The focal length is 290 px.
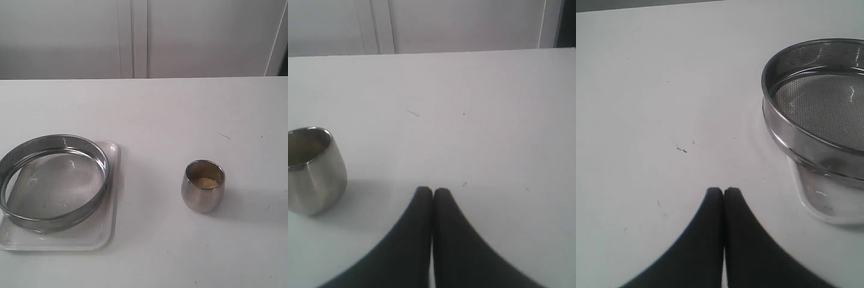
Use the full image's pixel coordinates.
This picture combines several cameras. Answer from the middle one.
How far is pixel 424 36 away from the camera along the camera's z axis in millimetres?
1115

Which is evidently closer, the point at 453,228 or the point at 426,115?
the point at 453,228

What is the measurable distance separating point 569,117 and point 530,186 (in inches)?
6.78

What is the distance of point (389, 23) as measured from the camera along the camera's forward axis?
110.2 centimetres

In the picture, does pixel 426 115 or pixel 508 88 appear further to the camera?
pixel 508 88

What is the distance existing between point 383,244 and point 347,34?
1.203m

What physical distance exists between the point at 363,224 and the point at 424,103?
0.260m

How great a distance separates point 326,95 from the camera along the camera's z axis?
57.1 centimetres

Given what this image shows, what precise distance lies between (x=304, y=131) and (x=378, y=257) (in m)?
0.300

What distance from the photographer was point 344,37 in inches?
45.42

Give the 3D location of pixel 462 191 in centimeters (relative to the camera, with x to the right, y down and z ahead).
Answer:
(3.6, 5.6, 35.2)

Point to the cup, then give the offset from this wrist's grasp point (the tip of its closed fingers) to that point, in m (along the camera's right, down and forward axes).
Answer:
(305,169), offset (-0.122, -0.002, 0.168)

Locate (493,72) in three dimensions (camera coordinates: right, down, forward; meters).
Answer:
(0.126, -0.146, 0.602)

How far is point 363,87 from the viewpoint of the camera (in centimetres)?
58.7

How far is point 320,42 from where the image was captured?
1174 millimetres

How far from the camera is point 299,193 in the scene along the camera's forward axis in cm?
30.2

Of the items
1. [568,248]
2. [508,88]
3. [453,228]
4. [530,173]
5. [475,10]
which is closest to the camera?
[453,228]

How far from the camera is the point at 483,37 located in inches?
43.18
